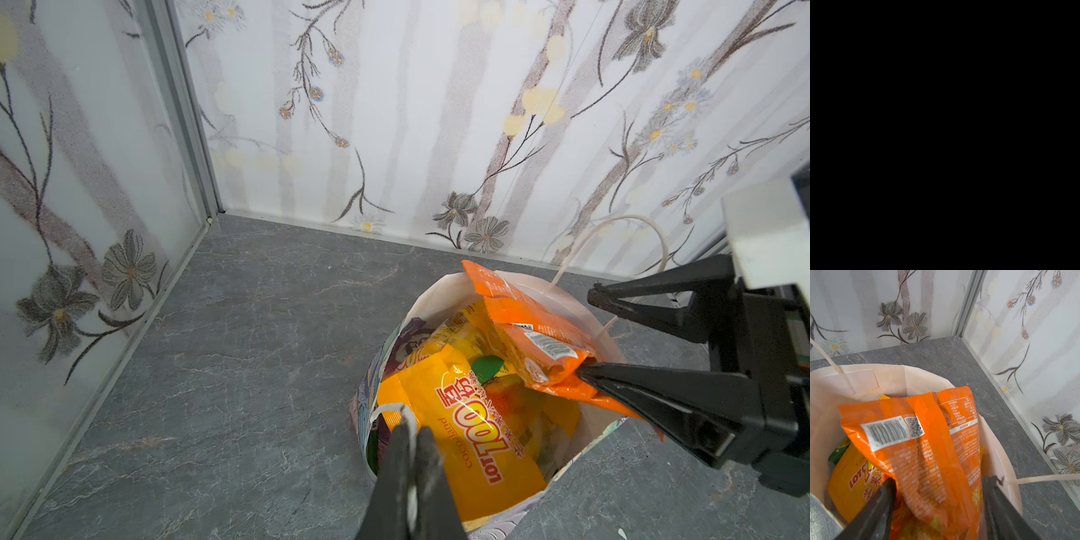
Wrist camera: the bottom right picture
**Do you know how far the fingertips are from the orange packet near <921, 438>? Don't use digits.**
Three centimetres

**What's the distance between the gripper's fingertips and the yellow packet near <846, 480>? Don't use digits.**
Twelve centimetres

